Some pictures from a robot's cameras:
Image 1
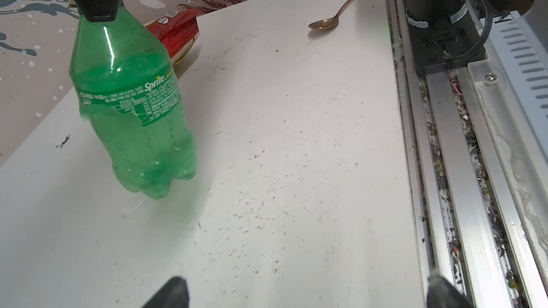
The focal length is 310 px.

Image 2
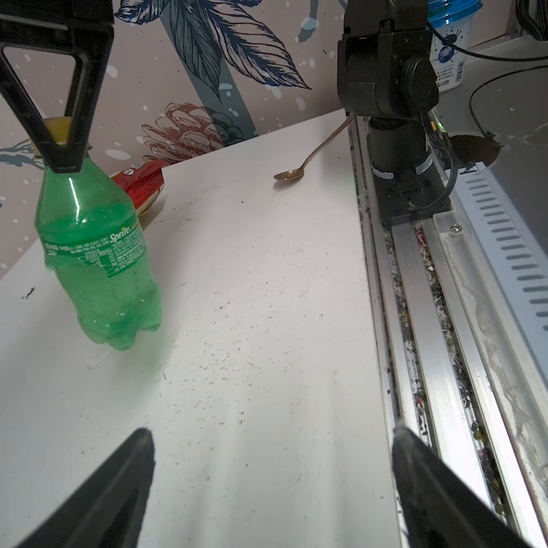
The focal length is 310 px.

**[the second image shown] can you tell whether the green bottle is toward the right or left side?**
left

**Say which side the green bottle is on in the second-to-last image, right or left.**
left

